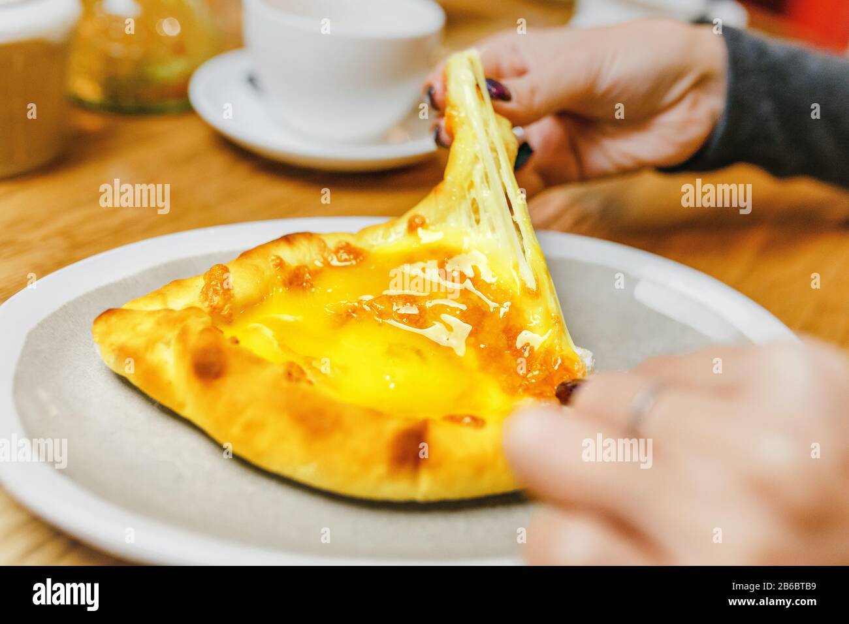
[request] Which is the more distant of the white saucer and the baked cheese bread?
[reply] the white saucer
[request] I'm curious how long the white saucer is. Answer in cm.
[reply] 13.7 cm
